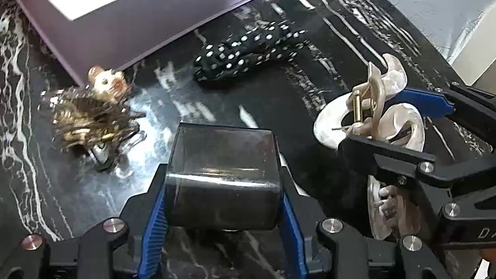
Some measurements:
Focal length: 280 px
[request] what's the real distance the dark smoky box near (223, 184) to the black marble bench near (335, 20)
Measure in inches. Leave out the unit.
[reply] 10.3
[request] Does the dark smoky box near (223, 184) fit in 2.1 inches of space side to side? Return a boolean.
[reply] true
[request] Depth estimate for the black marble bench near (335, 20), please. Measure in inches. Leave out the unit.
[reply] 11.3
